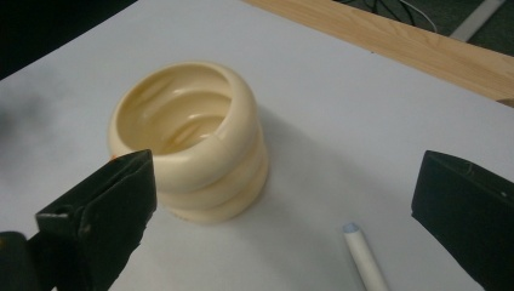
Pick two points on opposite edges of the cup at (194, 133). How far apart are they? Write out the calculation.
Actual span ≈ 12.5 cm
Edge pixels: (142, 80), (256, 197)
Span in pixels = sqrt((256 - 142)^2 + (197 - 80)^2) = 163 px
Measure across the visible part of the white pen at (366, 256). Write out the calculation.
Actual span ≈ 1.4 cm
Edge pixels: (355, 262), (373, 254)
Span in pixels = sqrt((373 - 355)^2 + (262 - 254)^2) = 20 px
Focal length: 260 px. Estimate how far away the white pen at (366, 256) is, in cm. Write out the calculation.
Depth = focal length * actual span / span in pixels = 260 * 1.4 / 20 = 18.2 cm
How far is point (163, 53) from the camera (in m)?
0.369
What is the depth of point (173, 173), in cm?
15.1
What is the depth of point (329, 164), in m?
0.238
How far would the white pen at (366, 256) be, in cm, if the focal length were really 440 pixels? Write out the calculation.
Depth = focal length * actual span / span in pixels = 440 * 1.4 / 20 = 30.8 cm
